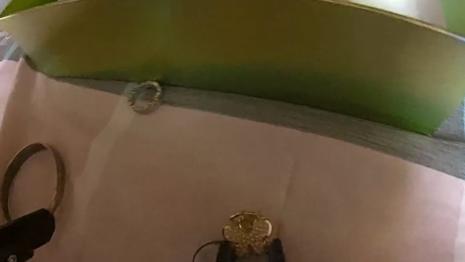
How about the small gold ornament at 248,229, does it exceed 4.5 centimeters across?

no

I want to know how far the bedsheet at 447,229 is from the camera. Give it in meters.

approximately 0.125 meters

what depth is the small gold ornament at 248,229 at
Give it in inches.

approximately 5.2 inches

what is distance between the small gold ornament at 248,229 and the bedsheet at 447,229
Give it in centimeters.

approximately 10.2 centimeters

